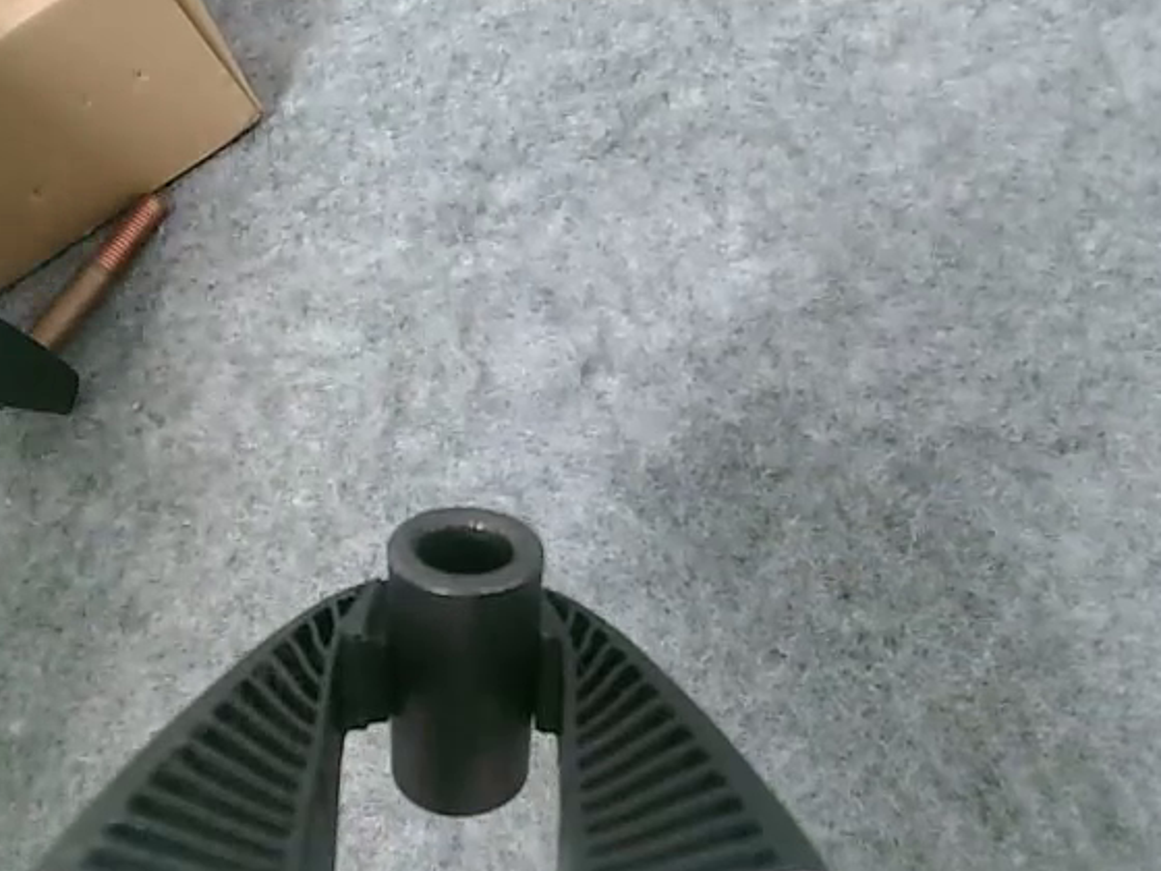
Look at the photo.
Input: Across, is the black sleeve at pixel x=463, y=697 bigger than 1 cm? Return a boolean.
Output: True
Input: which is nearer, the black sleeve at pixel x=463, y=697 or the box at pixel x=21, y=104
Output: The black sleeve
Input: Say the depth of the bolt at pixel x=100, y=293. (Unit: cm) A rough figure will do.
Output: 28 cm
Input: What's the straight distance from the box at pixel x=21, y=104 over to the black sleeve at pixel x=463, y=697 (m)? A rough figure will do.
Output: 0.21 m
